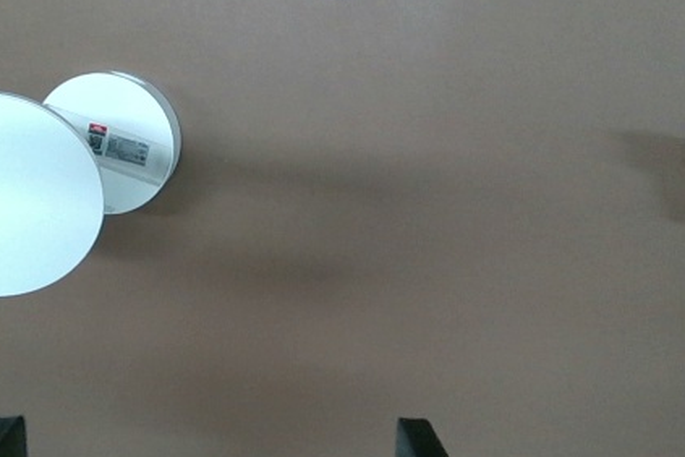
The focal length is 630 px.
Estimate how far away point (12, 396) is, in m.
0.610
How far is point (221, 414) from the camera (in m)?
0.606
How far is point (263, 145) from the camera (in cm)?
54.1
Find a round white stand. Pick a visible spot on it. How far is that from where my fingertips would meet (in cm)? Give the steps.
Where the fingertips would meet: pixel (213, 432), depth ≈ 16.4 cm
Round white stand: pixel (123, 115), depth ≈ 51.0 cm
Ahead = object depth - fingertip depth = 51.0 - 16.4 = 34.6 cm
Right of the fingertips ≈ -9.4 cm
Down from the fingertips ≈ -12.7 cm
Total distance = √(ahead² + right² + down²) = √(34.6² + (-9.4)² + (-12.7)²) = 38.0 cm
